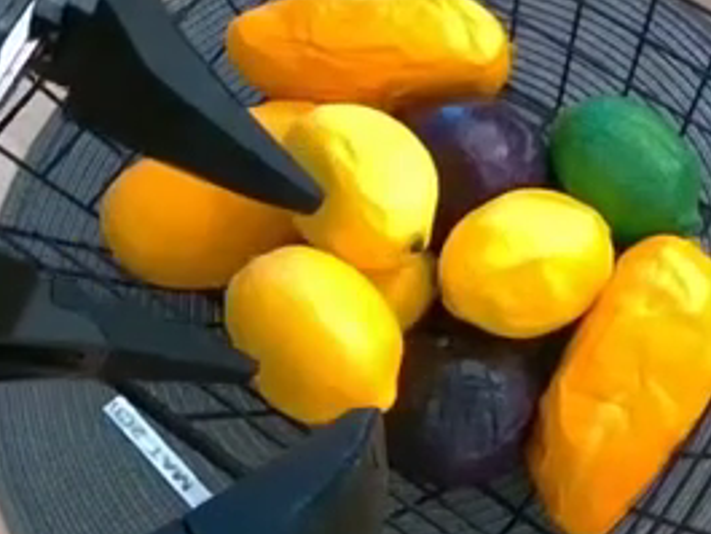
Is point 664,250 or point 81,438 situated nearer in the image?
point 664,250

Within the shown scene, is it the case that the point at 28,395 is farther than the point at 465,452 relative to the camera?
Yes

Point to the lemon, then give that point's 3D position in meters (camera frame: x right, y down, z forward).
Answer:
[315,331], at (-0.011, 0.021, 0.289)

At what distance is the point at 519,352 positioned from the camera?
0.314 meters

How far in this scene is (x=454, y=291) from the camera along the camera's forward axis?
1.014ft

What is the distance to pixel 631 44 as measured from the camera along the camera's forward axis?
393 mm

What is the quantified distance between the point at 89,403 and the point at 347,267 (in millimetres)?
148

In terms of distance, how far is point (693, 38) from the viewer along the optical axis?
0.387 meters

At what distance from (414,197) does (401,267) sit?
0.086ft

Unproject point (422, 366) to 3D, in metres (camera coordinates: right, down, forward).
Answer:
(0.025, 0.035, 0.313)

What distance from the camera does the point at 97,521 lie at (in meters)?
0.378

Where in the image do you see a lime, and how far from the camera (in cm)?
[626, 162], 32.5 cm

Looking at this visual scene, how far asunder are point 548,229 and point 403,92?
92 mm

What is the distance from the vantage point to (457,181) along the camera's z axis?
1.091 feet

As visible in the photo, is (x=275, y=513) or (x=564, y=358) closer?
(x=275, y=513)

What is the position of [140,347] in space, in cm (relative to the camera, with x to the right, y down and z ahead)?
(-5.2, 2.0, 23.2)

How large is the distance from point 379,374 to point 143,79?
115mm

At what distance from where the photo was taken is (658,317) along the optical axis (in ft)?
0.985

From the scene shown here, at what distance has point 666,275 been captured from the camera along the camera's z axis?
12.04 inches
